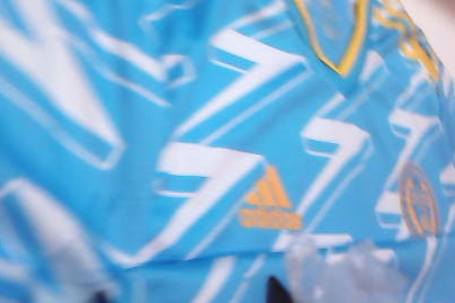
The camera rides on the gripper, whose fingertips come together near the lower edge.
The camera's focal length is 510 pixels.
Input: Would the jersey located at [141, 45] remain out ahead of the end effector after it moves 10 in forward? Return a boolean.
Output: false
